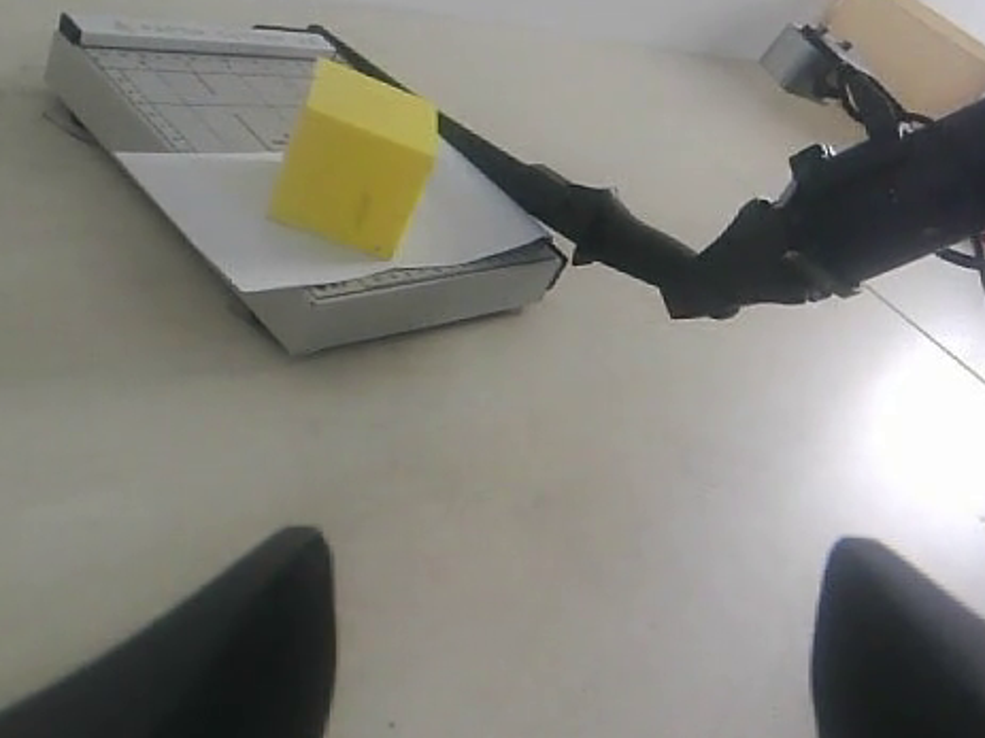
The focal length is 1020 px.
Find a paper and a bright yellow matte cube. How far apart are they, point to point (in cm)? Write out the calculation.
Paper: pixel (209, 192), depth ~ 46.9 cm
Bright yellow matte cube: pixel (366, 137), depth ~ 45.2 cm
Offset across the image ~ 7.8 cm
Depth offset = 46.9 - 45.2 = 1.7 cm
Distance = sqrt(offset across the image**2 + depth offset**2) = sqrt(7.8**2 + 1.7**2) = 8.0 cm
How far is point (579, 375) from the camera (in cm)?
56.8
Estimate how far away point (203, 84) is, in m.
0.55
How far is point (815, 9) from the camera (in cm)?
132.6
